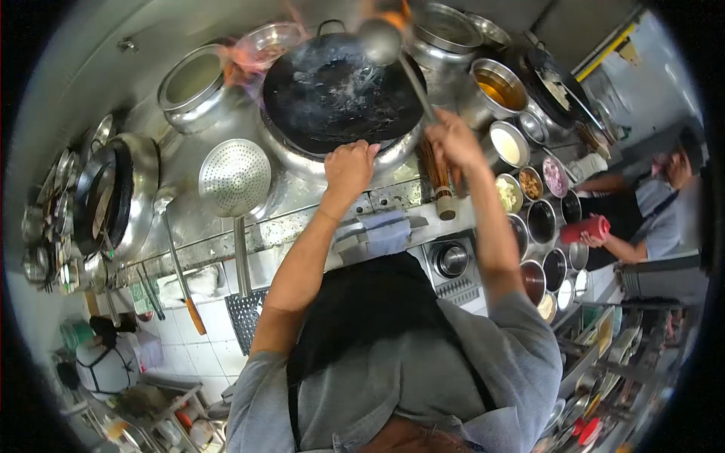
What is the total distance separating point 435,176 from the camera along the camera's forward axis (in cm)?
62.5

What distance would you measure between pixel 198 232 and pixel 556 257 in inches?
47.41

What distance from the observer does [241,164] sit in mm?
618

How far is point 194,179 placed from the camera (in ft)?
2.13

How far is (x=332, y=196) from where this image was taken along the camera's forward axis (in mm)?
408

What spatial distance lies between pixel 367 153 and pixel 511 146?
1.838 feet

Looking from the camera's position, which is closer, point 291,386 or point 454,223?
point 291,386

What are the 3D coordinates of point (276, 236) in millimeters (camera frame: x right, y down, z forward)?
(-238, 54, 641)

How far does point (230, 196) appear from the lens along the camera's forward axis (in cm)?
61.5

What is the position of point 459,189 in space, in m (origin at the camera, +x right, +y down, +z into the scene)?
(0.173, -0.051, 0.376)

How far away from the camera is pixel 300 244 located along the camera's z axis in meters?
0.39

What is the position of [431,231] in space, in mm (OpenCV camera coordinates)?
(192, 34, 604)

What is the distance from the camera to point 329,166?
42.4cm

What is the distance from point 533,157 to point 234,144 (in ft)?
3.65

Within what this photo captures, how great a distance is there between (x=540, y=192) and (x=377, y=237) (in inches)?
22.21

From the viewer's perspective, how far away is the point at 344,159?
16.19 inches

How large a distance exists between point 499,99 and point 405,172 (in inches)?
16.76

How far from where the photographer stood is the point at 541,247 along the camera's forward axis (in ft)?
2.05

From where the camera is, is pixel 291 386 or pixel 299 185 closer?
pixel 291 386

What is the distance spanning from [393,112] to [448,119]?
23.9 centimetres
